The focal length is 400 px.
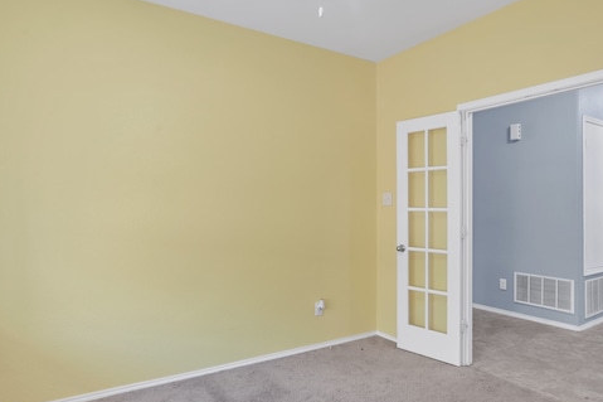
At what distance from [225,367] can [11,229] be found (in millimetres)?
1768

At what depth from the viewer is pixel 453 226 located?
3.25 m

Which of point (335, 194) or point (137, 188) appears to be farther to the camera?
point (335, 194)

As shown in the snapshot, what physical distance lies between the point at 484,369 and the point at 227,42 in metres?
3.32

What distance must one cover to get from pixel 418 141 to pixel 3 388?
3.52m

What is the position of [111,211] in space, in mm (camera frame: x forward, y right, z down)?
(2798, -1297, 70)

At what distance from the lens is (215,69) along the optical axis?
10.5 feet

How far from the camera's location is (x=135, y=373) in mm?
2864

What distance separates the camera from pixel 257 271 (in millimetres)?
3358

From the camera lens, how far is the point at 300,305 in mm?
3576

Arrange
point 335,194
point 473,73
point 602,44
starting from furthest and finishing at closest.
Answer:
1. point 335,194
2. point 473,73
3. point 602,44

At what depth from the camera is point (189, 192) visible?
3.08 meters

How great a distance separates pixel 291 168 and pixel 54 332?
2092 millimetres

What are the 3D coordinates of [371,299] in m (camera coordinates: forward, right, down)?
(4.02, 0.72, 0.99)

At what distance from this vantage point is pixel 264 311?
3.39m

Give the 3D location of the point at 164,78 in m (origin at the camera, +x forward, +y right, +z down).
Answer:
(3.00, -1.00, -0.89)

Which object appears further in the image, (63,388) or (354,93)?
(354,93)

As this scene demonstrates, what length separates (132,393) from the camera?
280 centimetres

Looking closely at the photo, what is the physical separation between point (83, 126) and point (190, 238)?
105cm

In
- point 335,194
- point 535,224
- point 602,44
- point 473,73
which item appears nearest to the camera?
point 602,44

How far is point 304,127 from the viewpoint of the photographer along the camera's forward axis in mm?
3644

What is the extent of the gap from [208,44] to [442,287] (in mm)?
2769
